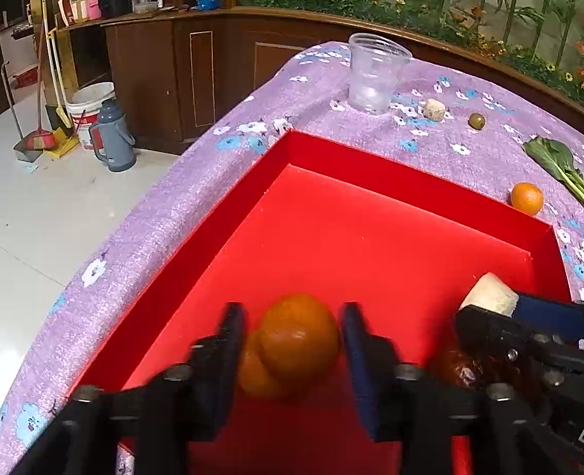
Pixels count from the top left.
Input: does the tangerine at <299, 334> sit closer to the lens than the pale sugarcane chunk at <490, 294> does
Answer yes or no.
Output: yes
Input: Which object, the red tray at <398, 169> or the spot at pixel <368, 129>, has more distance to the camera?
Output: It's the spot at pixel <368, 129>.
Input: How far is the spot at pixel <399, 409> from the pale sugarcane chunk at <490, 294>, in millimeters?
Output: Best guess: 91 millimeters.
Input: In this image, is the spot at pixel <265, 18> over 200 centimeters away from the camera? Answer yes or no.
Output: no
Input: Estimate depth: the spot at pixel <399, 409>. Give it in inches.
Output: Looks like 2.7 inches.
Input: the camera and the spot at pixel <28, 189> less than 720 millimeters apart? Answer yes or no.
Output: no
